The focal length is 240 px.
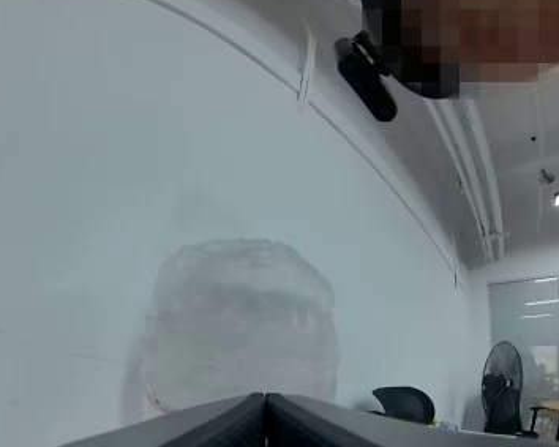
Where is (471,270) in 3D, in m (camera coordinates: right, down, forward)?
(3.002, 0.588, 3.158)

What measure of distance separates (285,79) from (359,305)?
845mm

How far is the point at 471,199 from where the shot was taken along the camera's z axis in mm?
2033

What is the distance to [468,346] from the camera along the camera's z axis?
2.36 m

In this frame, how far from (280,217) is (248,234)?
0.12 meters

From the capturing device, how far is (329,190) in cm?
82.4

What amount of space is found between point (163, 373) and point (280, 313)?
0.13 meters

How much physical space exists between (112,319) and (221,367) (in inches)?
9.27

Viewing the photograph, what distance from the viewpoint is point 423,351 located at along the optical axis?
1138 mm

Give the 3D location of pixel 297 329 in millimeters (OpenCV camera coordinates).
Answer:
(19, 103, 217)

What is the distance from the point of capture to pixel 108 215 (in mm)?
344

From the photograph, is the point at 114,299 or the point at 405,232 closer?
the point at 114,299

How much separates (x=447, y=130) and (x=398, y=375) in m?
1.59

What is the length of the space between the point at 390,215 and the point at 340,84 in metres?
0.76

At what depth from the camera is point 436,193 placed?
2.27 metres

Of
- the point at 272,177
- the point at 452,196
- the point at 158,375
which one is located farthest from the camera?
the point at 452,196

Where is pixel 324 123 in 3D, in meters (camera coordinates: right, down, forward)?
(0.181, -0.404, 0.962)

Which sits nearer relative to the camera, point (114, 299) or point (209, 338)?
point (209, 338)

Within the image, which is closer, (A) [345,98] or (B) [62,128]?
(B) [62,128]

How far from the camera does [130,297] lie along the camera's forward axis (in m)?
0.32

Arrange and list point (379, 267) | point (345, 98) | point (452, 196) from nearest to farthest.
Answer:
1. point (379, 267)
2. point (345, 98)
3. point (452, 196)

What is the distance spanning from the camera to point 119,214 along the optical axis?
1.175ft

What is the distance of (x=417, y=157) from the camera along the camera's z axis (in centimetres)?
197.7
